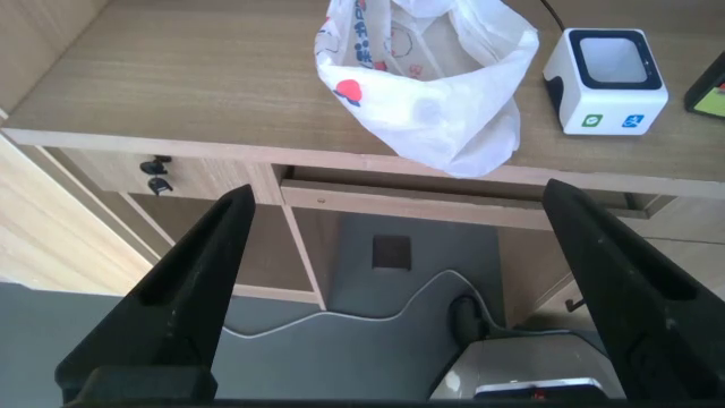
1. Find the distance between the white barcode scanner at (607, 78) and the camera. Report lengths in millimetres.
Roughly 413 millimetres.
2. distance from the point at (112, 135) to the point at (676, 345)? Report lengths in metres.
0.530 metres or so.
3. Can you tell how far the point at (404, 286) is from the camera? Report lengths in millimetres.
Around 1096 millimetres.
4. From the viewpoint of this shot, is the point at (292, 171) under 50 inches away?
yes
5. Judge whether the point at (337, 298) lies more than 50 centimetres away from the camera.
yes
